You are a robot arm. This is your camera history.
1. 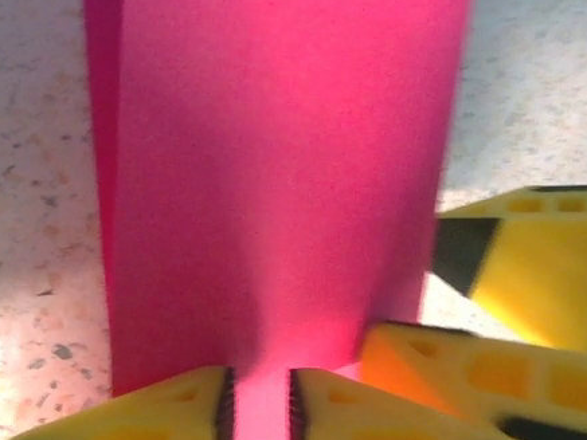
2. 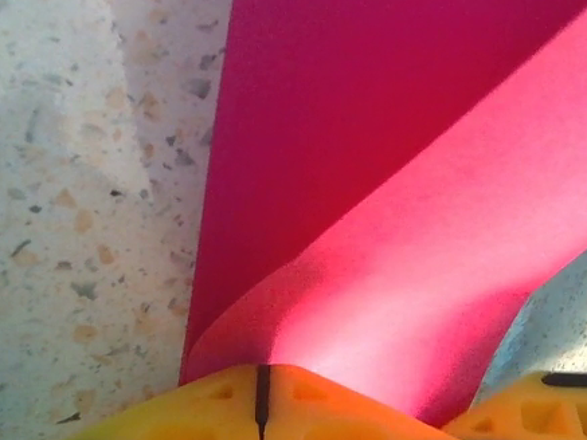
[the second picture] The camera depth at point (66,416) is 0.072 m.
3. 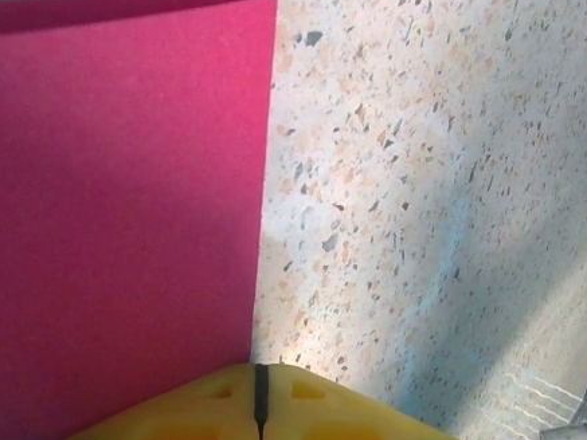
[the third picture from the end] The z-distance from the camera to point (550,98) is 0.247 m.
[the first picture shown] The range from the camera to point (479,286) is 0.161 m.
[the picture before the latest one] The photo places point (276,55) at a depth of 0.059 m.
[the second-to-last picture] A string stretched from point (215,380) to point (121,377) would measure 0.015 m.
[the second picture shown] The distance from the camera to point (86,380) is 0.071 m.
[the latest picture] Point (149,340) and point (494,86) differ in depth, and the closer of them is point (149,340).
